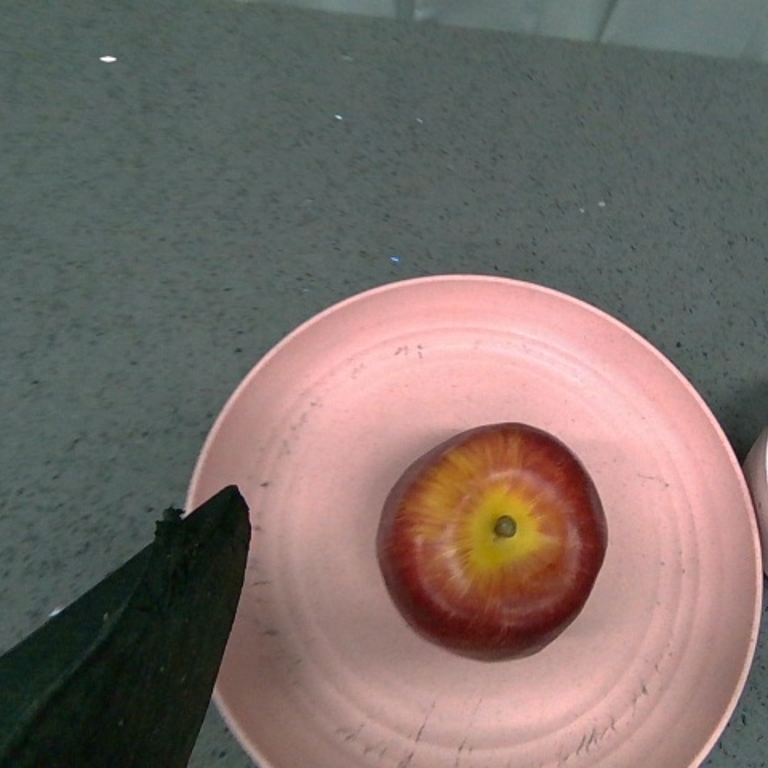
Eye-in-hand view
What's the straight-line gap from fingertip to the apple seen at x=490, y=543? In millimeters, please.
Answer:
100
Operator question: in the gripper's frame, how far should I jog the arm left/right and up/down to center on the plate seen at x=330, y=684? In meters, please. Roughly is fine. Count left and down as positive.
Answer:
(0.05, 0.15)
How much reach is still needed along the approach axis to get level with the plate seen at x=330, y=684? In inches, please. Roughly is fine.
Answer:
3
